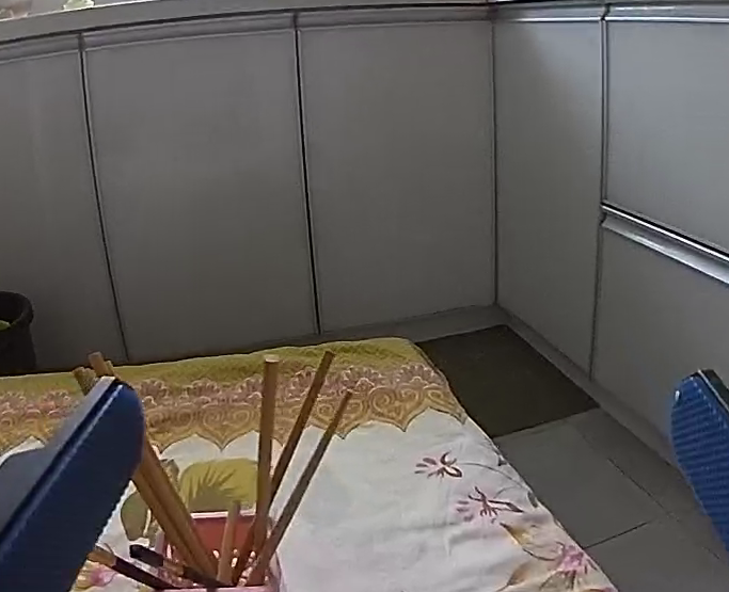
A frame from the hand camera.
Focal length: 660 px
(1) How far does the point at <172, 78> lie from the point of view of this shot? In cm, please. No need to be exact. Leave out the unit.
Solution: 111
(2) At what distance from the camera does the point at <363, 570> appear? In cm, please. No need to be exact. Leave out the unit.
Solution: 48
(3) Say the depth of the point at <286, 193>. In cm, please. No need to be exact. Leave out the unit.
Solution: 124
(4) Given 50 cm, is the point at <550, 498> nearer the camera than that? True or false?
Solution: False
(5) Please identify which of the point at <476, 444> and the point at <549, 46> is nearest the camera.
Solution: point at <476, 444>
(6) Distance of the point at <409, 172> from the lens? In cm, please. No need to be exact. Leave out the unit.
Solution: 130
